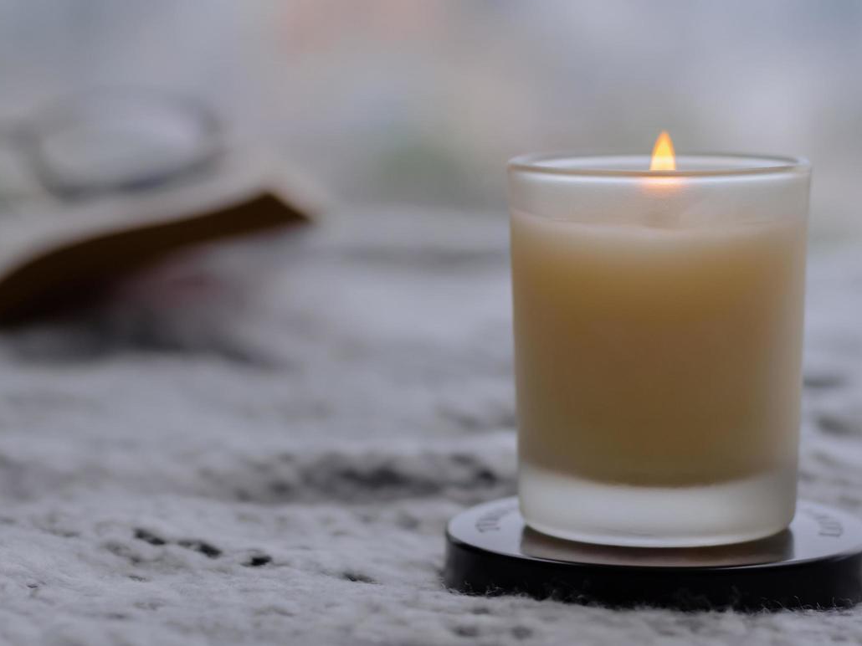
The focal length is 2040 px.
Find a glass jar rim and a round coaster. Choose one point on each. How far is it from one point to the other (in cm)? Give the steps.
Glass jar rim: at (633, 163), depth ≈ 53.6 cm
Round coaster: at (660, 571), depth ≈ 46.6 cm
Offset across the image ≈ 9.6 cm
Depth offset = 53.6 - 46.6 = 7.0 cm
Distance = √(offset across the image² + depth offset²) = √(9.6² + 7.0²) = 11.9 cm
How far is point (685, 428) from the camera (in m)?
0.478
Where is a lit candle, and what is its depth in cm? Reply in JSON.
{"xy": [659, 343], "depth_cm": 47.9}
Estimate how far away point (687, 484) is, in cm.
47.8
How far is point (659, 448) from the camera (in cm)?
47.8
